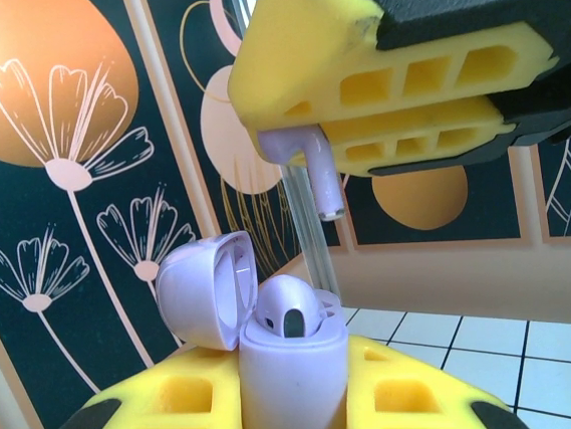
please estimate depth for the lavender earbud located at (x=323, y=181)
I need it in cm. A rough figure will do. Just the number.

9

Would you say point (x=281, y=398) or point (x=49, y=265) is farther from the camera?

point (x=49, y=265)

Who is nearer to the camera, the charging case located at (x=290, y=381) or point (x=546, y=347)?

charging case located at (x=290, y=381)

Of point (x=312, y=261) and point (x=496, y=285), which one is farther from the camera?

point (x=312, y=261)

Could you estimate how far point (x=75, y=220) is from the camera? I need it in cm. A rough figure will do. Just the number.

51

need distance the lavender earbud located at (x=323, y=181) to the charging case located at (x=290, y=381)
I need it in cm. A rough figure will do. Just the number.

4

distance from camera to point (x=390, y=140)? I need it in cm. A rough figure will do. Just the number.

10

